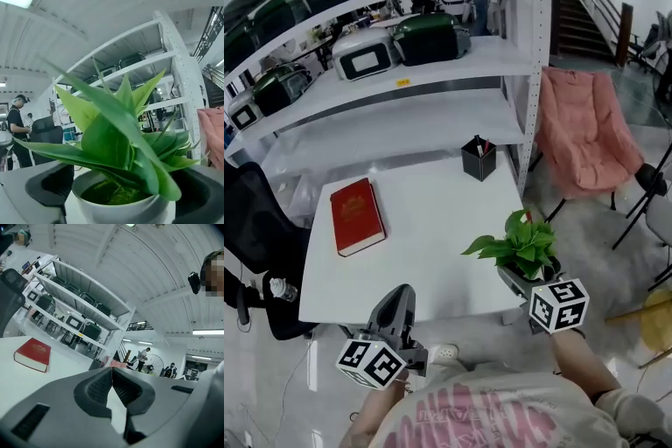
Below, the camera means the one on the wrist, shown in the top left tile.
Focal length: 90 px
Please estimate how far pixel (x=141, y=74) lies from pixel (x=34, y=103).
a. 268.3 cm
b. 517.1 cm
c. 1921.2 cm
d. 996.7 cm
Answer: b. 517.1 cm
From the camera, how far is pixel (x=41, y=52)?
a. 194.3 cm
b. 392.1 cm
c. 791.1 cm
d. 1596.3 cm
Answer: a. 194.3 cm
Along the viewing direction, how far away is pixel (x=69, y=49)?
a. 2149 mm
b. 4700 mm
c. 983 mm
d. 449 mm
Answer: a. 2149 mm
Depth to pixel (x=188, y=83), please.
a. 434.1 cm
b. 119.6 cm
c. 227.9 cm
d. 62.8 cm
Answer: d. 62.8 cm
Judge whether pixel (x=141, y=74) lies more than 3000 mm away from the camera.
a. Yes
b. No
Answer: b. No
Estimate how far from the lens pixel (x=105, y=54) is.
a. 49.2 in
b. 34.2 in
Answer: a. 49.2 in
